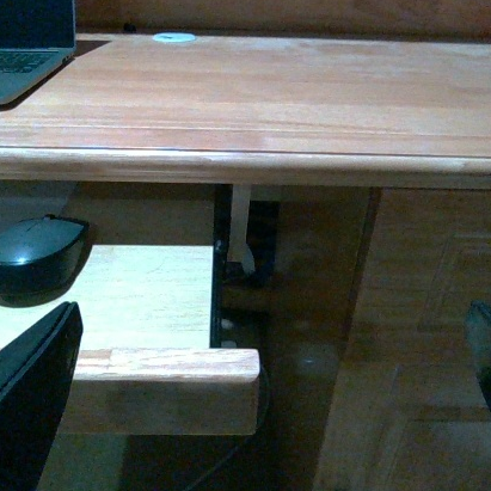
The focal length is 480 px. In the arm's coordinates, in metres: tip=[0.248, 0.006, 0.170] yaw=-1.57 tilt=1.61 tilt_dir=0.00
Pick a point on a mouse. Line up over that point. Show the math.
Mouse: at (34, 257)
Spot straight below the gripper: below the picture
Offset right in the picture ≈ -0.133 m
Offset up in the picture ≈ 0.180 m
Picture right, in the arm's axes = (cos(yaw), sin(yaw)) = (cos(-1.57), sin(-1.57)) = (0.001, -1.000)
Picture up, in the arm's axes = (-sin(yaw), cos(yaw)) = (1.000, 0.001)
Move = offset right × picture right + offset up × picture up = -0.133 × (0.001, -1.000) + 0.180 × (1.000, 0.001) = (0.180, 0.133) m
Goal = tip + move = (0.248, 0.006) + (0.180, 0.133) = (0.428, 0.139) m
Distance to move = √(0.180² + 0.133²) = 0.224 m
Lined up before moving (within 0.02 m)? 0.224 ≥ 0.02, so no
